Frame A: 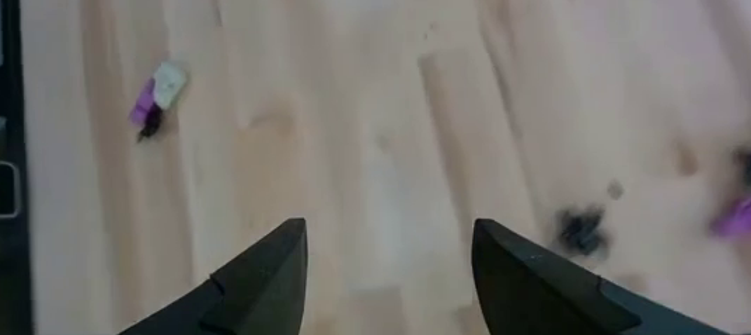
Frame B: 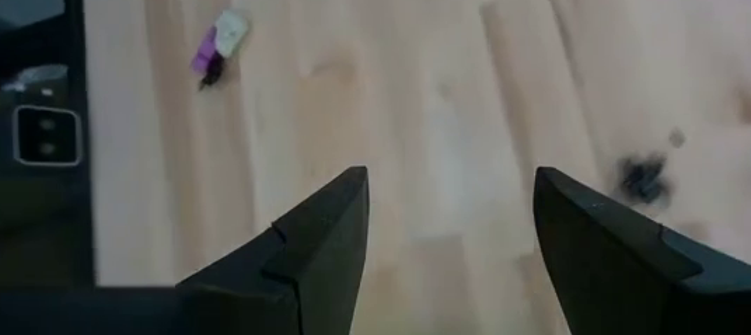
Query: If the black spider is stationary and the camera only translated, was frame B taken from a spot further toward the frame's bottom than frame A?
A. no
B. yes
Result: B.
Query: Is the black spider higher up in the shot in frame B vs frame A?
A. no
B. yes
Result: B.
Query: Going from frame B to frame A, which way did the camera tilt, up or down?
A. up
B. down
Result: A.
